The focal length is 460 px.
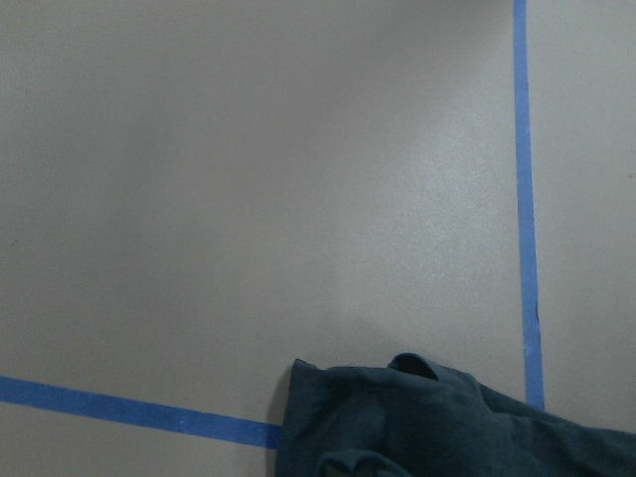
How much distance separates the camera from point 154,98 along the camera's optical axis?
0.872 feet

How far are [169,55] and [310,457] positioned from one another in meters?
0.237

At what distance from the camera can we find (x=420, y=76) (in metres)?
0.302

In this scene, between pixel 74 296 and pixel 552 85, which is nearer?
pixel 74 296

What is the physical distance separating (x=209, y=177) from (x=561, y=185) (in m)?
0.213

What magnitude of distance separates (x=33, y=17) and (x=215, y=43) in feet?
0.353

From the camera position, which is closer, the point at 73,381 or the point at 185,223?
the point at 73,381

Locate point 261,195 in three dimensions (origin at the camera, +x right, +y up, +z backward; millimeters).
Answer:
(-31, 25, -252)

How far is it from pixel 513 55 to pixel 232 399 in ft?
0.949

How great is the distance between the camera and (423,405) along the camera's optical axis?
20.0 cm

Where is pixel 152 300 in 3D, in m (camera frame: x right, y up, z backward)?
(-0.080, -0.029, -0.223)

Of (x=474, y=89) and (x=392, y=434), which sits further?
(x=474, y=89)

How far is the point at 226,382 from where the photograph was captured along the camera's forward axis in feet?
0.702

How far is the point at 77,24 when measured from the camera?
277 millimetres

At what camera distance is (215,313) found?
0.225 metres

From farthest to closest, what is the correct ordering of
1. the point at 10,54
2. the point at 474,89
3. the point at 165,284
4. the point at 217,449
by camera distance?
the point at 474,89, the point at 10,54, the point at 165,284, the point at 217,449

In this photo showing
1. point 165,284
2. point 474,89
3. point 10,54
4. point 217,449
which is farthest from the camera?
point 474,89

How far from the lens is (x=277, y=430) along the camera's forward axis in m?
0.210

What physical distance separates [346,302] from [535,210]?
13.1 cm

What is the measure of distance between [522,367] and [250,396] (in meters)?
0.139

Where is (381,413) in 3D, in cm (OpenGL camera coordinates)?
(2.8, -7.7, -20.6)

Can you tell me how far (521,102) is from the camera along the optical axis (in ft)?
1.004

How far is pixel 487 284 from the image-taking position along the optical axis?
25.3 cm
